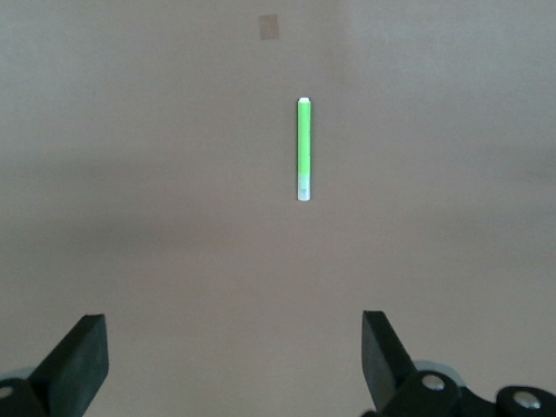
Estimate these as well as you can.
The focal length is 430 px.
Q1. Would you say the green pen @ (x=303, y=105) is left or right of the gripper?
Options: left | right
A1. right

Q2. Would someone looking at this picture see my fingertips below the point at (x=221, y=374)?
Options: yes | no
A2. no

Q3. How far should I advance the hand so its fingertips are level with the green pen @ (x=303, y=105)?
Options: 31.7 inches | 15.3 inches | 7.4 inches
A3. 15.3 inches

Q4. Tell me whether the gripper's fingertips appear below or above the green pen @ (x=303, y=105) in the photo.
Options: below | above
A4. below

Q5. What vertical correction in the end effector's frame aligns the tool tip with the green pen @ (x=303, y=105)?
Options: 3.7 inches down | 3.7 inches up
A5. 3.7 inches up

